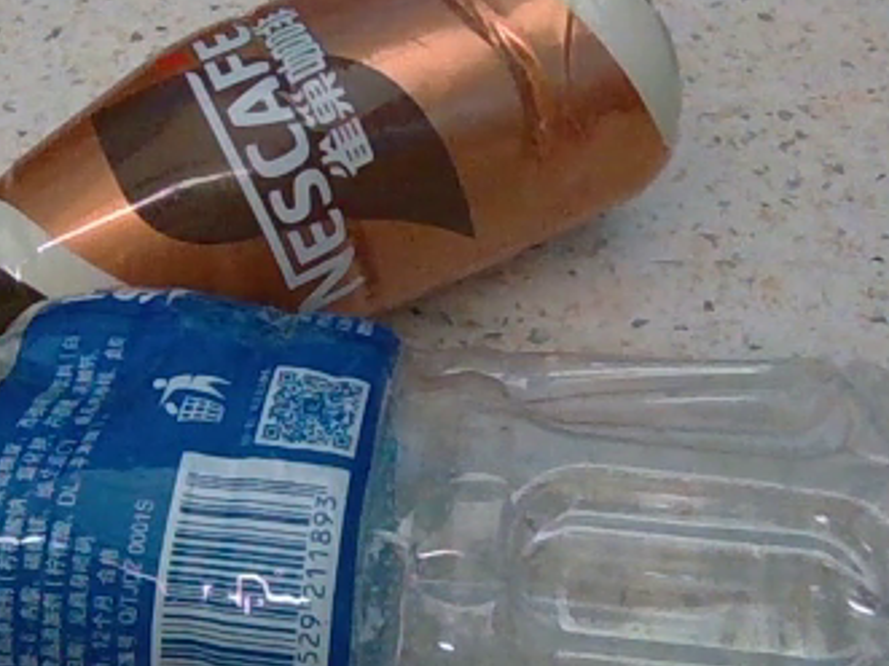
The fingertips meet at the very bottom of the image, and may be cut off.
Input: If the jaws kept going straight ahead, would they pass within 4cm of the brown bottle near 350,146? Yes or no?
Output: Yes
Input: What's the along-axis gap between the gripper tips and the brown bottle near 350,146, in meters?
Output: 0.084m
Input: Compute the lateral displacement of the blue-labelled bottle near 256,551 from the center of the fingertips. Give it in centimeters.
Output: Left by 1.8cm
